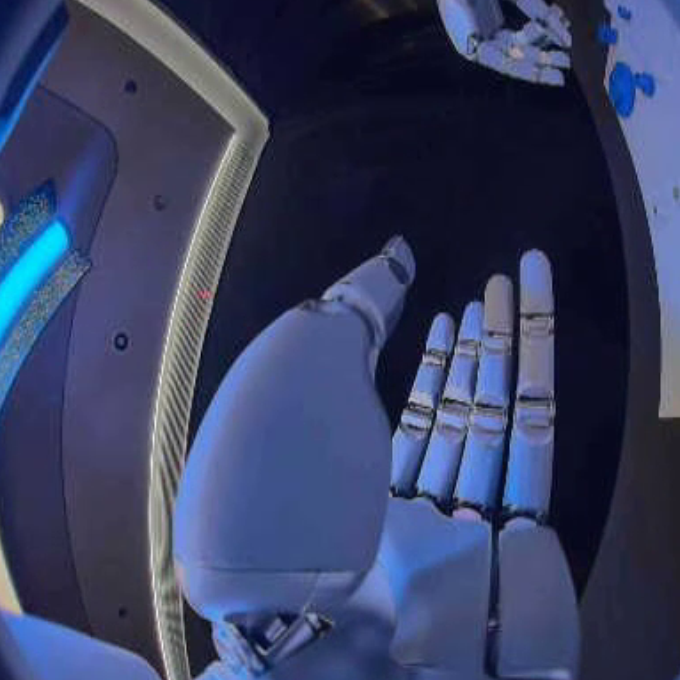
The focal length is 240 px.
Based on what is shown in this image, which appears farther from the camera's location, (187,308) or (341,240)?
(187,308)

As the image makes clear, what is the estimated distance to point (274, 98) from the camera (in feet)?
4.396

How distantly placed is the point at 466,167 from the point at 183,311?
130.7 centimetres

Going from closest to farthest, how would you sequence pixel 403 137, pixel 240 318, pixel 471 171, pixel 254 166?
pixel 471 171 → pixel 403 137 → pixel 240 318 → pixel 254 166

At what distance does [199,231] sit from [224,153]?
517 millimetres

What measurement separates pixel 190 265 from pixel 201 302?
176 millimetres

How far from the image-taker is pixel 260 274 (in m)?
1.038

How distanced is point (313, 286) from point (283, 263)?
0.699 ft

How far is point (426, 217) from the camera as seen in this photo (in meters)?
0.671

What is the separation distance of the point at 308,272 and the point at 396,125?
0.618 m

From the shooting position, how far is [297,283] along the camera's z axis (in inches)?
35.35

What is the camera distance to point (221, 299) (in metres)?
1.173

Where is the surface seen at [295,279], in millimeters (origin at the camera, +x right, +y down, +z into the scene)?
(-171, -185, 908)

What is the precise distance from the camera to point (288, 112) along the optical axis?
4.563 feet

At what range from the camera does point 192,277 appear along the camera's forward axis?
3.702 ft

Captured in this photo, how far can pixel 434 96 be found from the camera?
754 millimetres

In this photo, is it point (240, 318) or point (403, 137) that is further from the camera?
point (240, 318)

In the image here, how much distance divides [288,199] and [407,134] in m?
0.586

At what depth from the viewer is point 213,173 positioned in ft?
4.131

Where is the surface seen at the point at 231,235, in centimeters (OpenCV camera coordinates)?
(-63.0, -48.5, 127.8)

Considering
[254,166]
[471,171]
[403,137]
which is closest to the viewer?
[471,171]

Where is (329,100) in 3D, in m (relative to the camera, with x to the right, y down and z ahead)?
(-0.089, -1.119, 1.149)

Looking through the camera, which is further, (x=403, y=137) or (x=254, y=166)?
(x=254, y=166)
